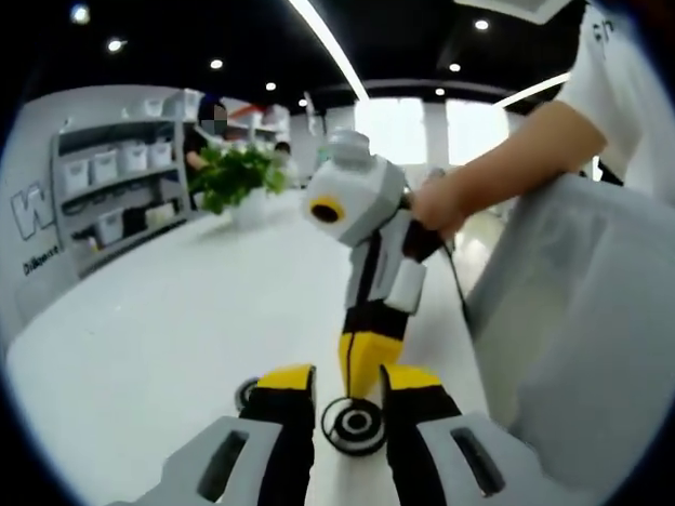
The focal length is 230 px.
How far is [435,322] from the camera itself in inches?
9.28

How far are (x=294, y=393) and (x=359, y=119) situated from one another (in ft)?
18.22

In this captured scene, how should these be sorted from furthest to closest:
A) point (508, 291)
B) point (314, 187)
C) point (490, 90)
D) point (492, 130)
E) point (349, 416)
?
point (492, 130) > point (490, 90) > point (508, 291) > point (314, 187) > point (349, 416)

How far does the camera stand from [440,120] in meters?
4.15

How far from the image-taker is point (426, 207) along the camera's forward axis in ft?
0.62

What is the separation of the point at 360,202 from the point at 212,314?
0.26 metres

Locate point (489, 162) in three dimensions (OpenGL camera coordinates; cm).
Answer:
(15.3, 9.3, -18.4)

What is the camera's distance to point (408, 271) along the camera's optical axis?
13.8 centimetres

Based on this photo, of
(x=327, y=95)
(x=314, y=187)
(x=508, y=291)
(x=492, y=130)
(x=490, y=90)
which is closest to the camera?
(x=314, y=187)

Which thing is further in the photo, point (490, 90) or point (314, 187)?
point (490, 90)

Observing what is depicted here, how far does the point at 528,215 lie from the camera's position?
0.620ft

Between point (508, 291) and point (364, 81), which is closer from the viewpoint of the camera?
point (508, 291)

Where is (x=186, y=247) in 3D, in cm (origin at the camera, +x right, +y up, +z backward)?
(-48.8, 2.2, -63.2)

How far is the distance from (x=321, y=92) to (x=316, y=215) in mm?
5233

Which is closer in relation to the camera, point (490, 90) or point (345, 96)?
point (490, 90)

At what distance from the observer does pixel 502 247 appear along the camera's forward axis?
0.725ft

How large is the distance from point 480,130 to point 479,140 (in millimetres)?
245

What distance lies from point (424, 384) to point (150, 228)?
2468 millimetres

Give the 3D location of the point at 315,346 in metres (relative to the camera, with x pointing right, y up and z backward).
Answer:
(-0.023, -0.097, -0.224)

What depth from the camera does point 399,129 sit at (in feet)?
14.72

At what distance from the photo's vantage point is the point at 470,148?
4.16m

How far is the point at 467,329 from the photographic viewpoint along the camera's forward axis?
21.6 cm

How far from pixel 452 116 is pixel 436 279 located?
17.710 ft
